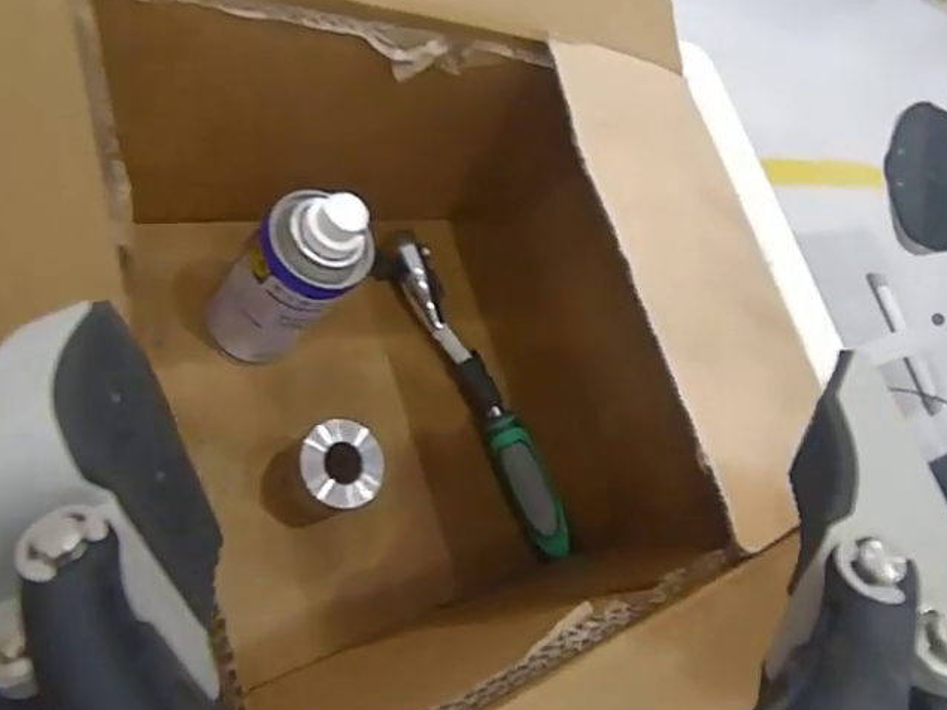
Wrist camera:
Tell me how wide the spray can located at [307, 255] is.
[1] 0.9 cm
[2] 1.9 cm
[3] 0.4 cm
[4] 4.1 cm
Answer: [4] 4.1 cm
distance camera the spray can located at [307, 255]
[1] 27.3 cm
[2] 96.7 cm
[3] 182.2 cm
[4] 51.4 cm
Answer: [1] 27.3 cm
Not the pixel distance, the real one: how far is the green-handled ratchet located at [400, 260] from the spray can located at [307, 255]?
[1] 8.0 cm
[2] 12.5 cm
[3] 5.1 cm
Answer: [2] 12.5 cm
